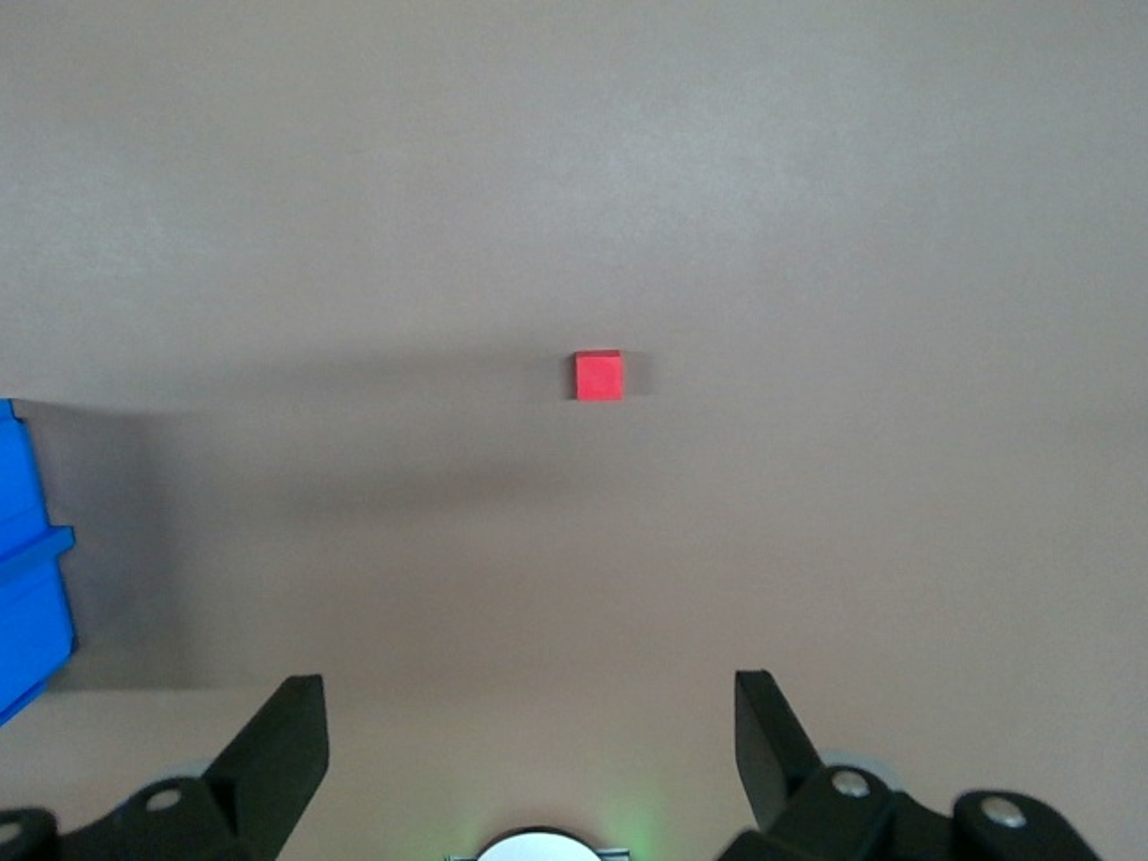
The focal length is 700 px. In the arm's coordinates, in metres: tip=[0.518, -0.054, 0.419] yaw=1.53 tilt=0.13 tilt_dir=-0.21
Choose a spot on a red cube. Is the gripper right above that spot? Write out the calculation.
Red cube: at (600, 372)
Going straight down, the gripper lands at: (570, 382)
Gap right in the image ~ 0.023 m
Gap up in the image ~ 0.014 m
Image right, in the arm's axes = (cos(yaw), sin(yaw)) = (cos(1.53), sin(1.53)) = (0.041, 0.999)
Image up, in the arm's axes = (-sin(yaw), cos(yaw)) = (-0.999, 0.041)
Move = gap right * image right + gap up * image up = 0.023 * (0.041, 0.999) + 0.014 * (-0.999, 0.041) = (-0.013, 0.024) m
Goal = tip + move = (0.518, -0.054) + (-0.013, 0.024) = (0.505, -0.030) m
Distance to move = sqrt((-0.013)**2 + 0.024**2) = 0.027 m
Lined up (within 0.02 m)? 0.027 >= 0.02, so no
